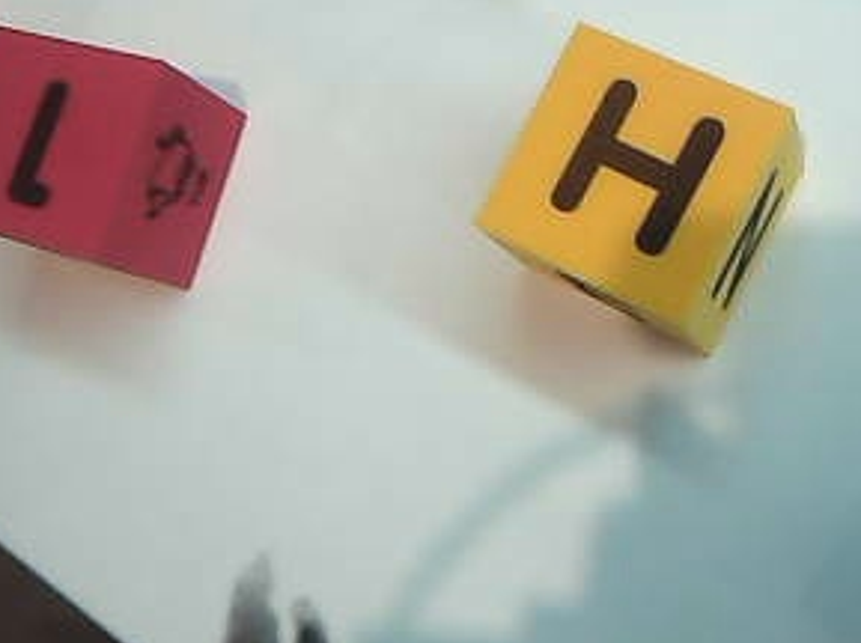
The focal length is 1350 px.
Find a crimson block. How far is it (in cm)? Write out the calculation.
Pixel: (90, 153)
Edges: (58, 252), (120, 50)
Span in pixels = √((120 − 58)² + (252 − 50)²) = 211 px
True span ≈ 5.0 cm
Distance from the camera = focal length × true span / span in pixels = 1350 × 5.0 / 211 = 32.0 cm
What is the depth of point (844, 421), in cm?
30.0
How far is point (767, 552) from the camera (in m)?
0.298
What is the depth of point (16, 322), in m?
0.373
